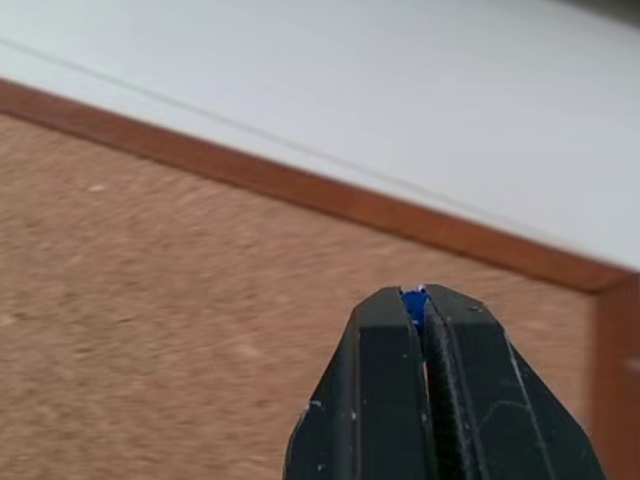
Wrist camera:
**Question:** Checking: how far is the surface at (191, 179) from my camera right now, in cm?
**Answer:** Roughly 21.9 centimeters.

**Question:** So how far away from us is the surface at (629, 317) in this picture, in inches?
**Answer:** Roughly 7.4 inches.

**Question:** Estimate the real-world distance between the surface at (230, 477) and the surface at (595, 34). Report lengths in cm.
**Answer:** Roughly 35.5 centimeters.

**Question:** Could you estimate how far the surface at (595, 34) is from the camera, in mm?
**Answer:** Roughly 375 millimeters.

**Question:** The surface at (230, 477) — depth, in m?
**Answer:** Roughly 0.144 meters.

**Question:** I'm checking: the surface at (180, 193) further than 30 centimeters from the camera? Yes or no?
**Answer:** No.

